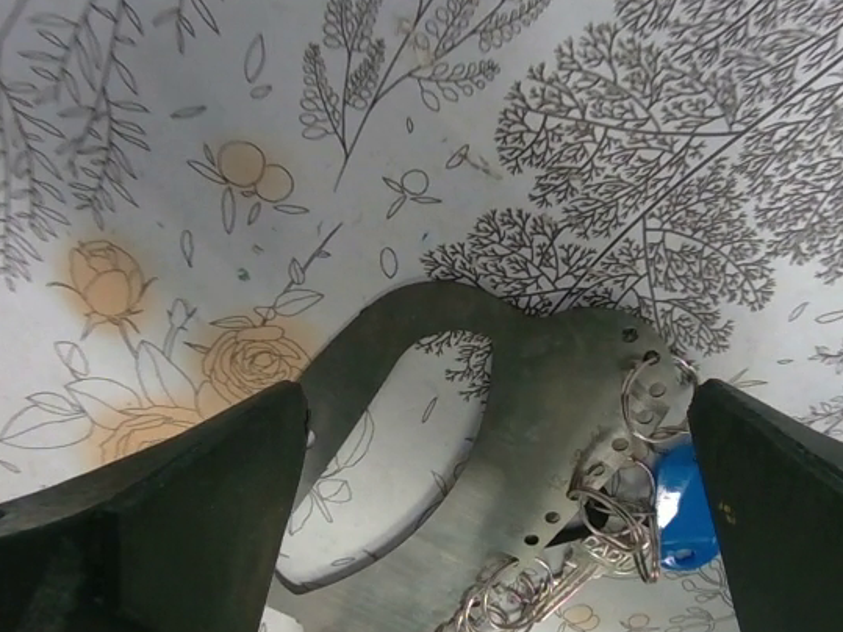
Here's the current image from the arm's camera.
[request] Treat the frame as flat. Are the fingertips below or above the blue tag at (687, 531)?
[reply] above
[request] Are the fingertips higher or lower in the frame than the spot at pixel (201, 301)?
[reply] lower
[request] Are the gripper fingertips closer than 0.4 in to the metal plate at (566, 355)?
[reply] no
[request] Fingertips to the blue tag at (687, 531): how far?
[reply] 8.3 cm
